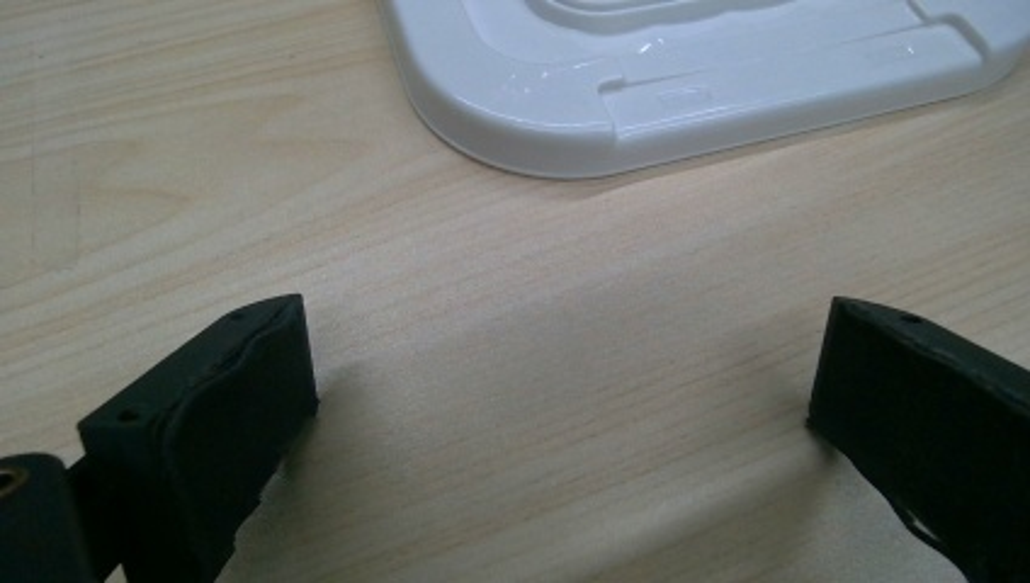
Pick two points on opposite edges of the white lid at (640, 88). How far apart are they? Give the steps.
Actual span ≈ 13.9 cm
Edge pixels: (409, 88), (977, 88)
Span in pixels = 977 - 409 = 568 px
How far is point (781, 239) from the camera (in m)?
0.114
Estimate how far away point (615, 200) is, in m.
0.118
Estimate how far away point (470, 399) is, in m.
0.099
